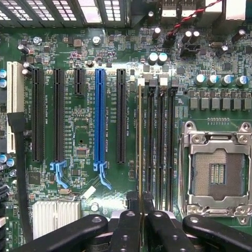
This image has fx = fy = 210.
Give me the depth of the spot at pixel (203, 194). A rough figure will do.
Looks like 201 mm.

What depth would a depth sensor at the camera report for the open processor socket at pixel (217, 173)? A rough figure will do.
That's 201 mm.

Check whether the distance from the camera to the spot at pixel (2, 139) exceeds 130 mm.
yep

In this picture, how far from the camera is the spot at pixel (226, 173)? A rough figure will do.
Depth: 201 mm.

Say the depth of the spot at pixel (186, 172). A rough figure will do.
Around 203 mm.

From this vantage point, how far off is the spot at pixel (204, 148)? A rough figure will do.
About 198 mm from the camera.

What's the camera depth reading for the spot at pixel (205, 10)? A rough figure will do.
It's roughly 176 mm from the lens.

